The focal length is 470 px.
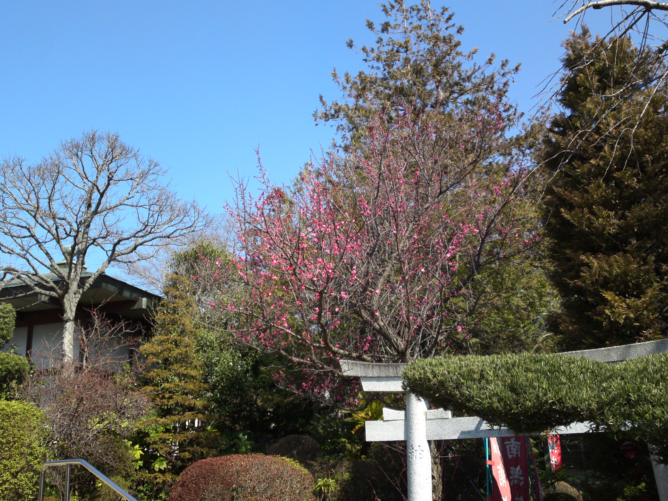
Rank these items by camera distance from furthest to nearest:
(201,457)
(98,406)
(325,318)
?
(201,457)
(98,406)
(325,318)

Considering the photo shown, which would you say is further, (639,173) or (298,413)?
(298,413)

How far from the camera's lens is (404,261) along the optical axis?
19.2ft

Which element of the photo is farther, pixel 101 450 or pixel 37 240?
pixel 37 240

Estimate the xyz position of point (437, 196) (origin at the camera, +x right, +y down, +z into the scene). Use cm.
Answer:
(144, -75, 652)

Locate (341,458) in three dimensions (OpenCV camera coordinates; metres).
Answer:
(0.15, 4.08, 9.27)

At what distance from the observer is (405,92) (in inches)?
469

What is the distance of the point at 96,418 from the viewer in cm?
752

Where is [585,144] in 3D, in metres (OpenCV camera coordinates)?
(3.32, -1.40, 6.24)

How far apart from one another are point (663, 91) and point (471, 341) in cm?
478

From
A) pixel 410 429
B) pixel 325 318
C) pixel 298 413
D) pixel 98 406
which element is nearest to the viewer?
pixel 410 429

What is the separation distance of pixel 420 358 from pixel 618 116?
430 cm

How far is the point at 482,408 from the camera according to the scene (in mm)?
3211

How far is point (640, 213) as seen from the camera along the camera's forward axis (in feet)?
18.0

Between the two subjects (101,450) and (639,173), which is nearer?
(639,173)

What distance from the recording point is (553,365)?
10.9ft

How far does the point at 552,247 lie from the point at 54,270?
13.1m

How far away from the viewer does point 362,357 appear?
6.50 meters

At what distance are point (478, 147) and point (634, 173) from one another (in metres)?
2.47

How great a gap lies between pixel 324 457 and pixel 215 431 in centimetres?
225

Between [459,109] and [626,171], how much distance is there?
7.41m

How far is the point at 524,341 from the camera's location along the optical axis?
8250mm

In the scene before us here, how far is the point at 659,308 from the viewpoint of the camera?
546 centimetres
